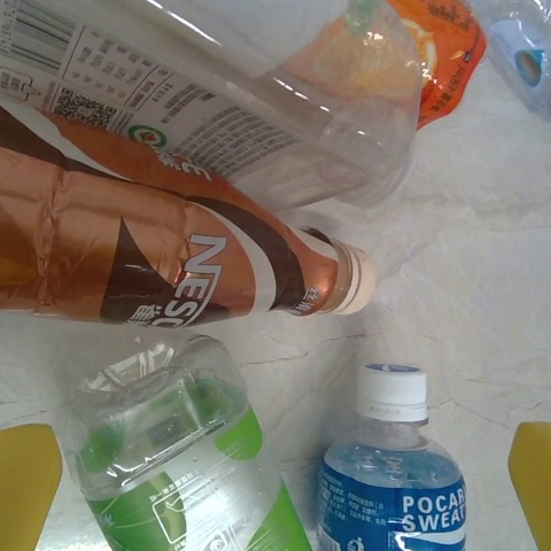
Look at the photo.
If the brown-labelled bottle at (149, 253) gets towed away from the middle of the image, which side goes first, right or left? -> left
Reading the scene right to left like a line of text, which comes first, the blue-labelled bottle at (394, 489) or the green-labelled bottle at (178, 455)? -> the blue-labelled bottle
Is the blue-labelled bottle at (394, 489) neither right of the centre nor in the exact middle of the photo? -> no
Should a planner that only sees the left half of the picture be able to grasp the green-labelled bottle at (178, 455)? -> yes
